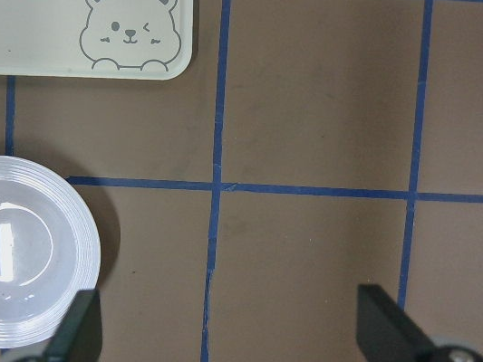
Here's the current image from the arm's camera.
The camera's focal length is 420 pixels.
How far in the gripper's pointing direction does the white round plate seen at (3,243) lie beyond the fingertips?
13.1 inches.
Need the left-right offset of the white round plate wrt the fingertips.
9.5 inches to the left.
